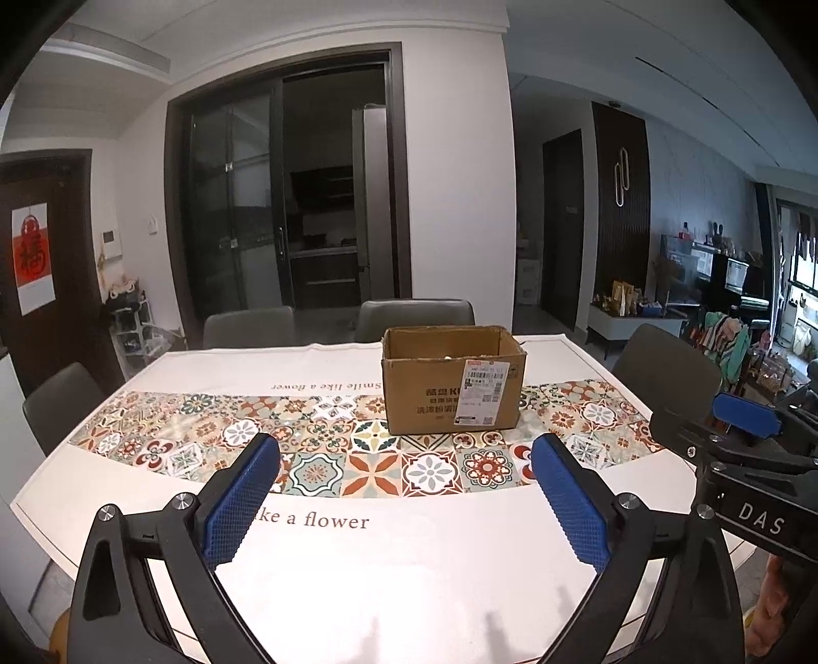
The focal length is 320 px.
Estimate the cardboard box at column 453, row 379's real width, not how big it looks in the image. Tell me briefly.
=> Roughly 0.230 m.
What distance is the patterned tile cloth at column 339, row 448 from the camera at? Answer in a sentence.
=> It's roughly 0.515 m from the lens.
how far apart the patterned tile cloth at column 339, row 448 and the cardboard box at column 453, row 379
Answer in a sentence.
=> That's roughly 0.228 m.
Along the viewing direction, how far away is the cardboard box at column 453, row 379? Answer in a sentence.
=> That's 0.493 m.
